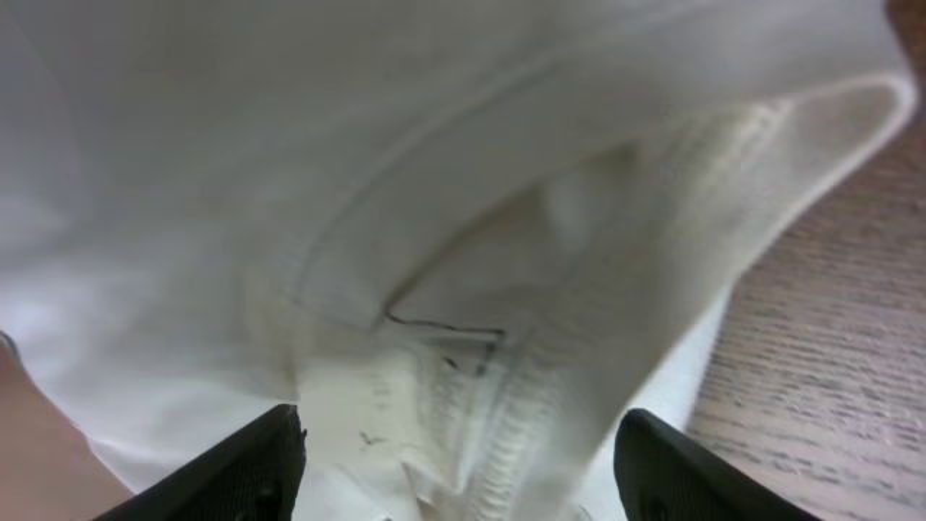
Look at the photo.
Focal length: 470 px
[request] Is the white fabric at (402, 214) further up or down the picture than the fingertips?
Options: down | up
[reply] up
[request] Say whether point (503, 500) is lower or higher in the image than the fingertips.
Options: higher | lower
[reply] lower
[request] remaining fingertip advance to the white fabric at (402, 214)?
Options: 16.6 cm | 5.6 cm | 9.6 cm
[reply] 5.6 cm
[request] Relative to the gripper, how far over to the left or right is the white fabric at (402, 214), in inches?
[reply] 0.6 in left
